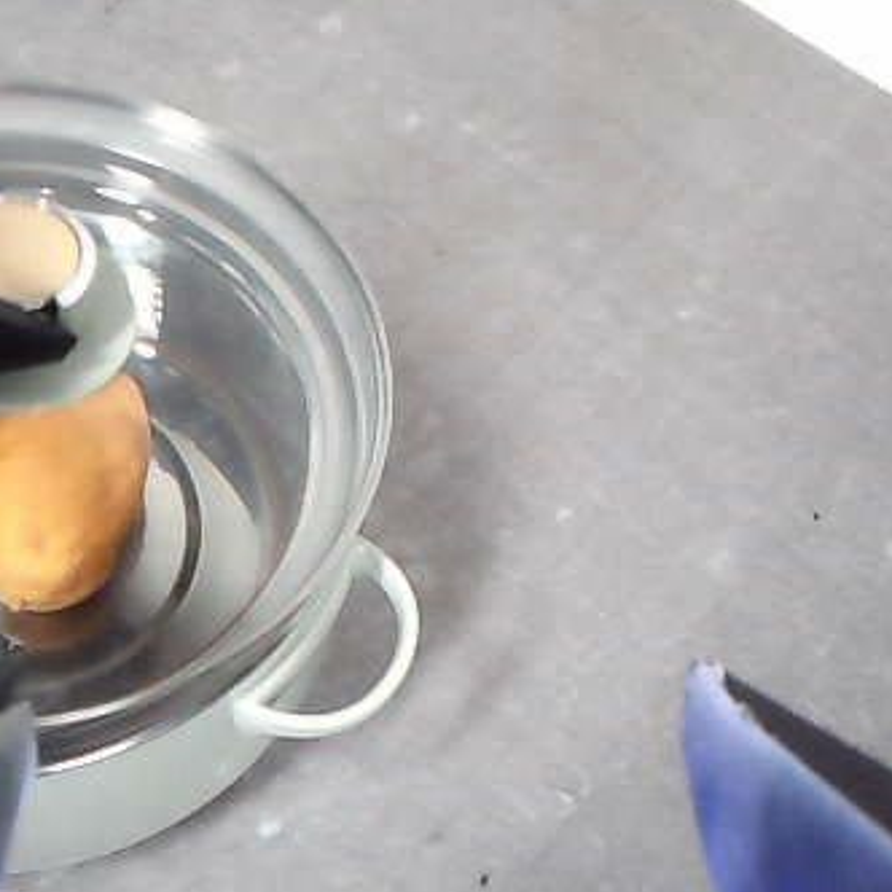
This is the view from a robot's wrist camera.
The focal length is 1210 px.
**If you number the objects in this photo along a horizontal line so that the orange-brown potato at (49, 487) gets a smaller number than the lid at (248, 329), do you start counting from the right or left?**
Left.

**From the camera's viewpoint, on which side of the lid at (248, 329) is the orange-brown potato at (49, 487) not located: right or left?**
Right.

